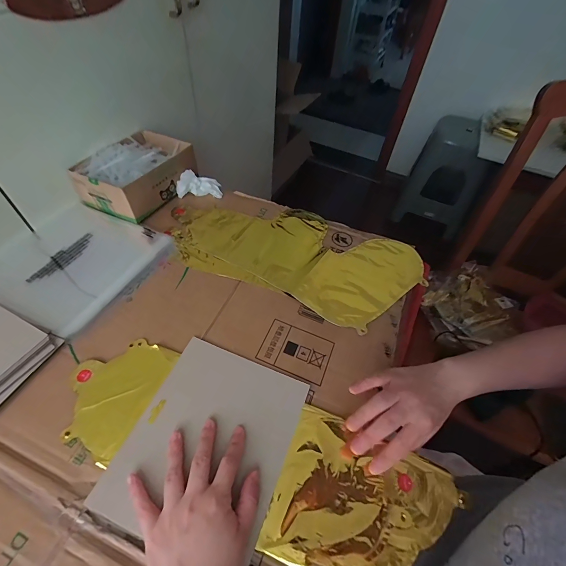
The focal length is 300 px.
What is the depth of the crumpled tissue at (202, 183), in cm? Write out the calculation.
Endpoints: (176, 185), (220, 185)
Physical size: about 8.6 cm
Size in the image = 220 - 176 = 44 px
Distance from the camera = focal length * physical size / size in the image = 300 * 8.6 / 44 = 58.6 cm
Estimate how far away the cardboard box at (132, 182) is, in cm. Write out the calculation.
Endpoints: (87, 206), (189, 143)
Physical size: about 22.8 cm
Size in the image = sqrt((189 - 87)^2 + (206 - 143)^2) = 120 px
Distance from the camera = focal length * physical size / size in the image = 300 * 22.8 / 120 = 57.0 cm
